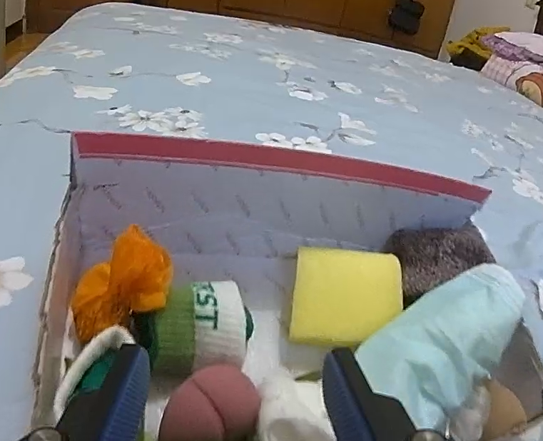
Q: Where along the depth axis is the red-edged cardboard box at (x=280, y=163), counting from the camera, in centimeters?
A: 24.9 centimeters
Q: Based on this photo, what's the distance between the spot at (x=277, y=297) and the light blue face mask at (x=447, y=342), in centimeters?
A: 11.8 centimeters
Q: Would you say the yellow sponge at (x=347, y=295) sits under 30 centimeters away from the camera?
A: Yes
Q: camera to the light blue face mask at (x=447, y=342) distance pls
I need it in centimeters.
A: 19.6 centimeters
Q: What distance separates the orange cloth at (x=123, y=281) from the camera, in centimeters?
A: 19.7 centimeters
Q: Find the distance between the spot at (x=415, y=23) and the camera. I need it in centimeters.
A: 265.5 centimeters
Q: I want to know how far the orange cloth at (x=123, y=281) is from the red-edged cardboard box at (x=280, y=163). I need it in centimeters.
A: 11.0 centimeters
Q: Which object lies further away from the lens, the spot at (x=293, y=311) or the spot at (x=430, y=162)?
A: The spot at (x=430, y=162)
